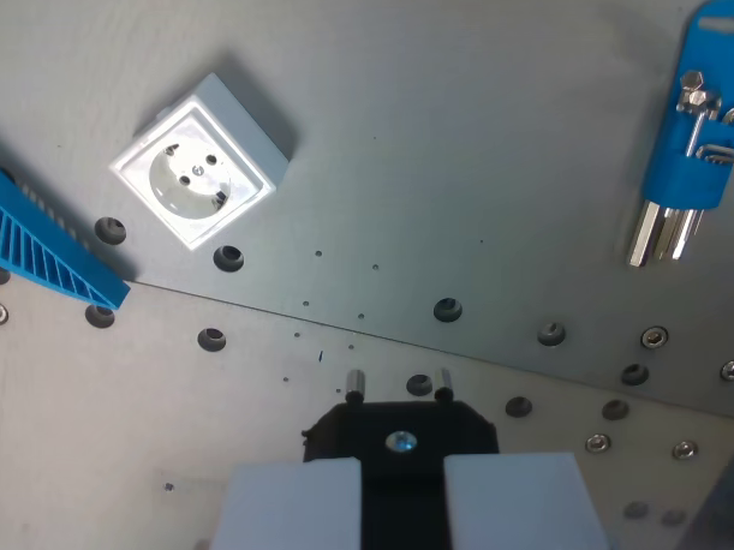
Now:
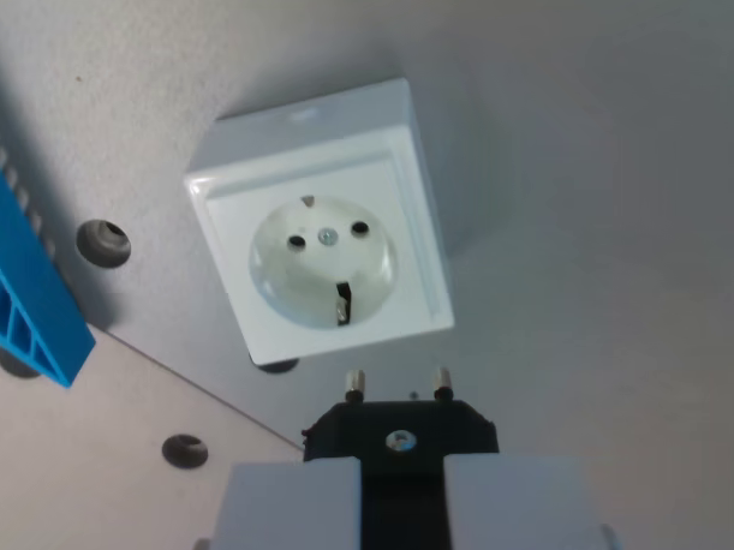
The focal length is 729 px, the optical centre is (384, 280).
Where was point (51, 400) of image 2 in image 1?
[126, 336]
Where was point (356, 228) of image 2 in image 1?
[209, 160]
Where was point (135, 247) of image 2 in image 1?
[126, 227]
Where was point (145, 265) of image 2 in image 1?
[136, 235]
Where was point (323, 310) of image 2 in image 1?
[210, 208]
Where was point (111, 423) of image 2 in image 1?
[163, 338]
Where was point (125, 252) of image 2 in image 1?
[125, 233]
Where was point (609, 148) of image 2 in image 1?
[339, 61]
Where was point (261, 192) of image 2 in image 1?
[144, 157]
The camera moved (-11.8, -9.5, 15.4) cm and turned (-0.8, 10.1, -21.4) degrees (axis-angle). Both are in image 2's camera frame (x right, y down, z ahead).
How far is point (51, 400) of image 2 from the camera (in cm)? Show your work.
Match in image 1: (126, 336)
Lens distortion: small
Without the rotation = (126, 336) rotated by (0.8, -10.1, 21.4) degrees = (-28, 199)
Disparity in y = 199 − 400 = -201 px
Pixels from centre = 199 − 280 = -81 px
Depth = (focal length × move down − pixels from centre × move ahead) ÷ disparity = (729 × (-9.5) − (-81) × 15.4) ÷ (-201) = (-6925.5 − (-1247.4)) ÷ (-201) = -5678.1 ÷ (-201) = 28.2 cm
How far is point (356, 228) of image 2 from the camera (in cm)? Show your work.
Match in image 1: (209, 160)
Lens distortion: small
Without the rotation = (209, 160) rotated by (0.8, -10.1, 21.4) degrees = (131, 59)
Disparity in x = 131 − 356 = -225 px
Pixels from centre = 131 − 384 = -253 px
Depth = (focal length × move right − pixels from centre × move ahead) ÷ disparity = (729 × (-11.8) − (-253) × 15.4) ÷ (-225) = (-8602.2 − (-3896.2)) ÷ (-225) = -4706 ÷ (-225) = 20.9 cm
